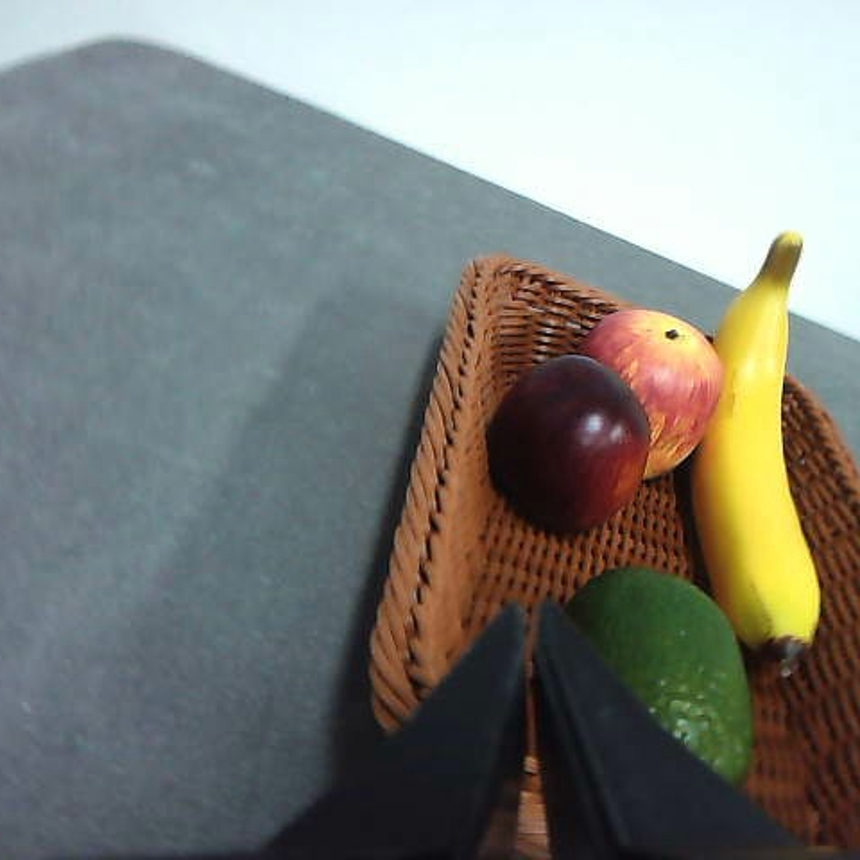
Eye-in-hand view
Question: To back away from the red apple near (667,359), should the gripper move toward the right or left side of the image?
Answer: Left

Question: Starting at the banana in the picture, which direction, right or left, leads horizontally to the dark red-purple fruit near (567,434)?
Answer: Left

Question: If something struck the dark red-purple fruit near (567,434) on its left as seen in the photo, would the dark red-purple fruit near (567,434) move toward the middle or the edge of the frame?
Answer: The edge

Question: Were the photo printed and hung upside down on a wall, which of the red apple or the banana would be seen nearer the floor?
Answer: The red apple

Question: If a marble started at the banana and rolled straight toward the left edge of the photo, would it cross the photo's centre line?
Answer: Yes

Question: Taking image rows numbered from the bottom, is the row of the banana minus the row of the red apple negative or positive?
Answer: Negative

